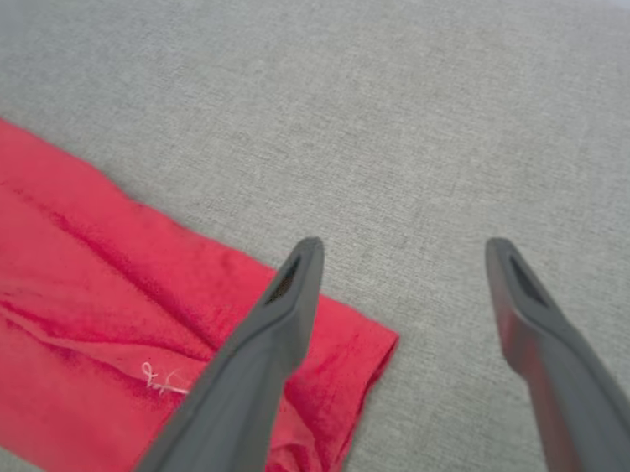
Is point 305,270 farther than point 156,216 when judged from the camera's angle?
No

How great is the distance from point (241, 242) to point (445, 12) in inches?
9.35

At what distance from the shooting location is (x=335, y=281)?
0.721 feet

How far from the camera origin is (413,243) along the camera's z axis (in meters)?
0.220

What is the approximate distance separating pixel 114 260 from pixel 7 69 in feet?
0.663

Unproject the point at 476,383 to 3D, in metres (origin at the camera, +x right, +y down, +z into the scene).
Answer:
(0.076, 0.071, 0.187)

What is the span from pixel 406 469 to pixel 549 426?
0.453 feet

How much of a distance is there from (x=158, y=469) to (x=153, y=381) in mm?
161

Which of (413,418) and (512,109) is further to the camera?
(512,109)

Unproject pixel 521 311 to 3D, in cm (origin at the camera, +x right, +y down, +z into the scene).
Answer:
(4.0, 1.5, 7.6)

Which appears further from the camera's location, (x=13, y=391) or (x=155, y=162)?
(x=155, y=162)

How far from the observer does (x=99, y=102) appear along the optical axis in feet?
0.989

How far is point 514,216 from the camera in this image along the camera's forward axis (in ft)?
0.710

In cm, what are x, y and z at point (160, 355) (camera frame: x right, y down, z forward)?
(-7.1, 5.6, 21.2)

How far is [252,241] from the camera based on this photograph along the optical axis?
0.237 meters

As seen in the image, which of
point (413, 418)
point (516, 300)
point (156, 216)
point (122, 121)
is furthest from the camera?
point (122, 121)

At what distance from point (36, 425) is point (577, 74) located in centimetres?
37.2

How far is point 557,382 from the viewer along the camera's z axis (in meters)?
0.064

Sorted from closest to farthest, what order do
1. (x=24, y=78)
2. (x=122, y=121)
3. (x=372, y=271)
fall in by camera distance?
(x=372, y=271)
(x=122, y=121)
(x=24, y=78)

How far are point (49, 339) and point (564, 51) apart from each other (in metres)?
0.362

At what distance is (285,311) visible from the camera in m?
0.084

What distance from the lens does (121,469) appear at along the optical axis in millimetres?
199

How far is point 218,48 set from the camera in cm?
31.1
